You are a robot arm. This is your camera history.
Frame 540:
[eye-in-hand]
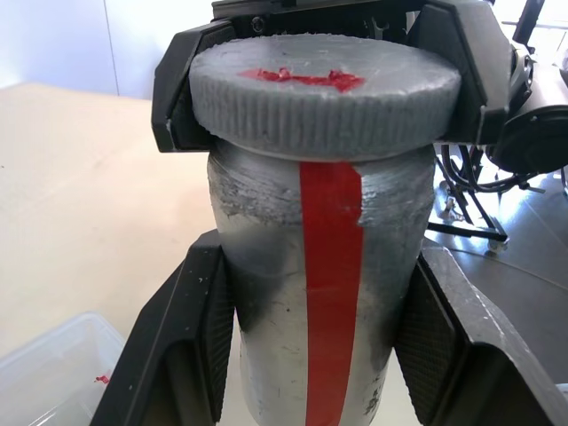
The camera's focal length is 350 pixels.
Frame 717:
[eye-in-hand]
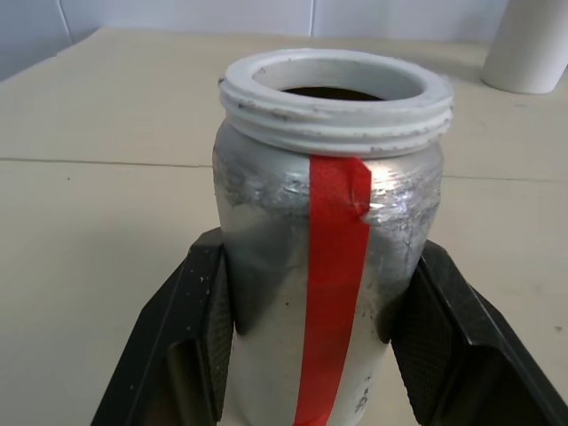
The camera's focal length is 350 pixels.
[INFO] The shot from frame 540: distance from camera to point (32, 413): 18cm
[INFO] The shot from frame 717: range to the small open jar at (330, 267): 6cm
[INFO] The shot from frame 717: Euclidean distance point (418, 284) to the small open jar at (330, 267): 2cm
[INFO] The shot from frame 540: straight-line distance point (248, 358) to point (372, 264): 4cm
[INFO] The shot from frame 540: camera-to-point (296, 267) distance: 6cm
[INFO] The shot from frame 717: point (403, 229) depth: 6cm
